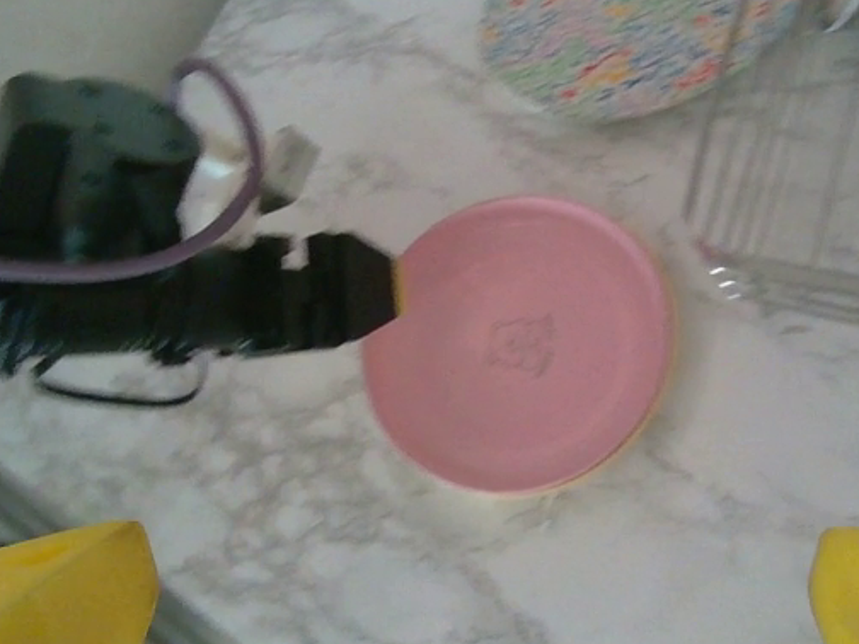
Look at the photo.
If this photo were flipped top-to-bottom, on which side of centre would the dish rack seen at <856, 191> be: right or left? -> right
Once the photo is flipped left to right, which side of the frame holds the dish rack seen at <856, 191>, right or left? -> left
